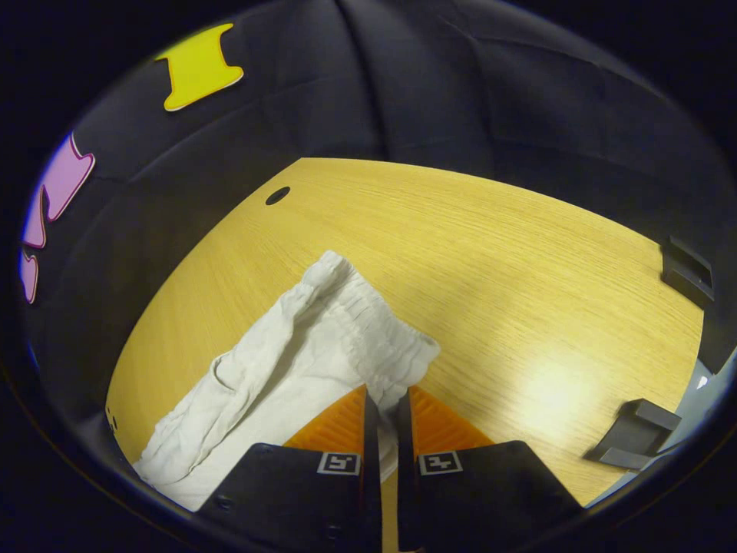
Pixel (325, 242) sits 11.0 in from the camera.
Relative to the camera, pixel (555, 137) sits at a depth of 13.2 in.
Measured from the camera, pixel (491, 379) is 5.2 in away.
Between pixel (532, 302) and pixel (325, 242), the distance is 8.8 in.
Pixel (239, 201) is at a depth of 20.0 in.
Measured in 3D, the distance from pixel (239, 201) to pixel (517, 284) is 23.0 in.
